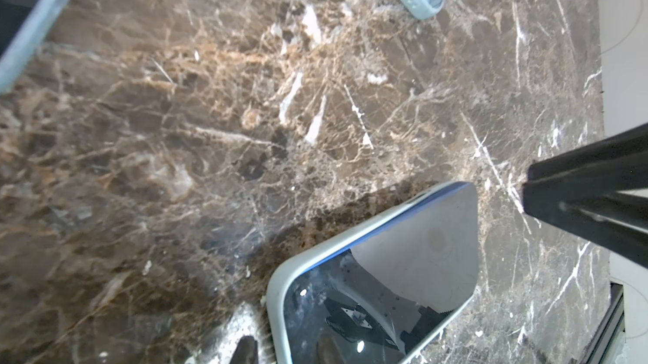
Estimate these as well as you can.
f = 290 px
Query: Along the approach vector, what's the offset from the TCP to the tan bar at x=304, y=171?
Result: The camera can't see the tan bar from here.
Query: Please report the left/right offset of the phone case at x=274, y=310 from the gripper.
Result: I need to move sideways to line up with the phone case at x=274, y=310, and the move is 0.003 m left.
